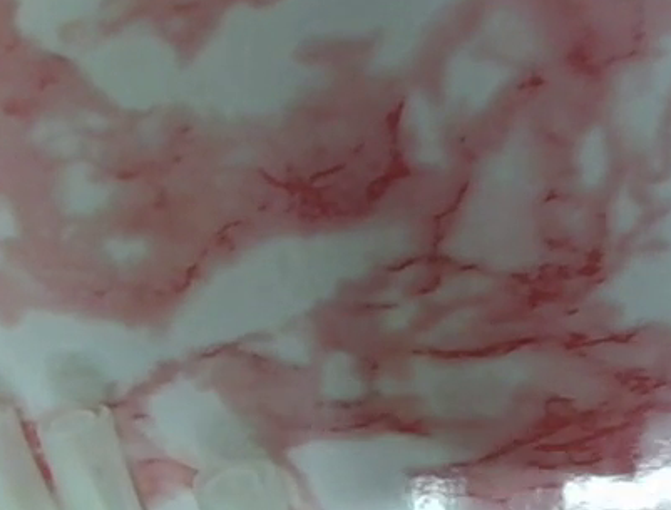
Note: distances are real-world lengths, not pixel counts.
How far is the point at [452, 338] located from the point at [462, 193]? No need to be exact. around 22 mm
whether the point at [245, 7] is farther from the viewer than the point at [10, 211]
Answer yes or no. no
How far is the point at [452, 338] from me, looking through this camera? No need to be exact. around 103 mm
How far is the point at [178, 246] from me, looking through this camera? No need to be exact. around 114 mm
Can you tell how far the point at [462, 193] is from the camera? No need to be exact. around 97 mm
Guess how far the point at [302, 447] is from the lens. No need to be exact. around 117 mm
